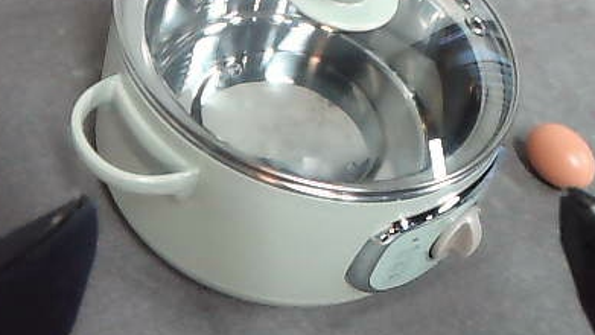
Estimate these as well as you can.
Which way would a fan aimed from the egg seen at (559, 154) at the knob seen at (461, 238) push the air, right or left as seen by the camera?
Left.
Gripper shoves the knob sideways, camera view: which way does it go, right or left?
Right.
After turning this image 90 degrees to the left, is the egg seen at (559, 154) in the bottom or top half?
Top.
